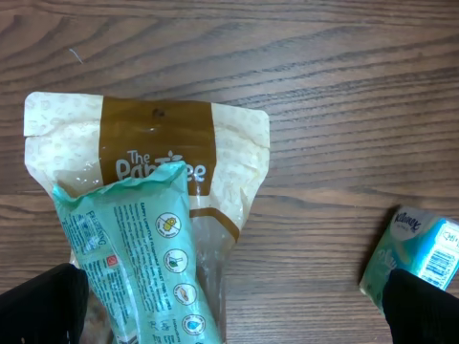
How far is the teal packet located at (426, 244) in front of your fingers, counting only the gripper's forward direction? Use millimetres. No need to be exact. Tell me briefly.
84 mm or so.
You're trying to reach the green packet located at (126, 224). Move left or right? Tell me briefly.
Left!
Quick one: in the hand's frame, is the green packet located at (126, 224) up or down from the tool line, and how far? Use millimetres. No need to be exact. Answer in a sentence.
It's 21 mm down in the gripper's frame.
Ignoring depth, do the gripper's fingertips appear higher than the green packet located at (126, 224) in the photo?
No.
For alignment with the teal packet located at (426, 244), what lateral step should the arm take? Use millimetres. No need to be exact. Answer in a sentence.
My estimate is 122 mm to the right.
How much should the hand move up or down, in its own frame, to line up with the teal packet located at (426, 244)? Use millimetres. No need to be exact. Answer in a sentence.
The gripper should go 54 mm down.
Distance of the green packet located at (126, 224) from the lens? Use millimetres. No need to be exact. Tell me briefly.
Looks like 159 mm.
